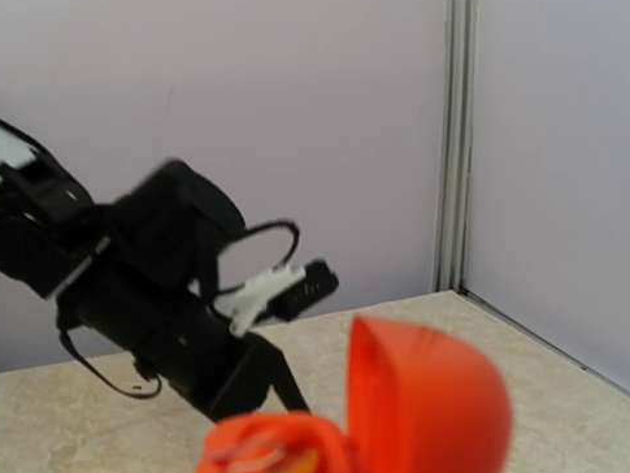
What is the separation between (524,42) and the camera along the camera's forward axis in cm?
81.5

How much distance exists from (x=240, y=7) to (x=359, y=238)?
0.358 meters

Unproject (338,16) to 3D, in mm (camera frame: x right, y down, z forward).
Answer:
(31, -282, 826)

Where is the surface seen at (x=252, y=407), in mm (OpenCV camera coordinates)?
(-43, 118, 449)

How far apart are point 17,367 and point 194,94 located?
1.334 feet

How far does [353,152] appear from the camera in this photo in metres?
0.894

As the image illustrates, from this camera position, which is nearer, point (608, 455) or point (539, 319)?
point (608, 455)

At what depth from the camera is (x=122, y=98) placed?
2.420 feet

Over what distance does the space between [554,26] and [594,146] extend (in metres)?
0.154

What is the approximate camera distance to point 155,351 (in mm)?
427

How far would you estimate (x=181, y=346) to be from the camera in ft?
1.413

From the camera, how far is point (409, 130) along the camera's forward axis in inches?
36.40

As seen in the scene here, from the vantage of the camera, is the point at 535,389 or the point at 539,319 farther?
the point at 539,319

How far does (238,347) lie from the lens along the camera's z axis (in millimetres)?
449

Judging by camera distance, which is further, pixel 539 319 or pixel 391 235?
pixel 391 235

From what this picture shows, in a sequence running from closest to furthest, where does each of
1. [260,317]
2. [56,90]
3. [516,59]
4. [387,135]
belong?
[260,317]
[56,90]
[516,59]
[387,135]

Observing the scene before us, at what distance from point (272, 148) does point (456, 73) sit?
290 millimetres

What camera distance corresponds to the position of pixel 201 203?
0.402 m

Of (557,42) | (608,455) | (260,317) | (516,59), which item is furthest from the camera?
(516,59)

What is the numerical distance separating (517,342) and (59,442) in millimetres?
547

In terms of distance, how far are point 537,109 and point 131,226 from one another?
58.9 cm

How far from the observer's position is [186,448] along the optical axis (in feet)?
1.962

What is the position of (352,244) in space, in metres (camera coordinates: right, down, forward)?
(0.053, 0.012, 0.935)
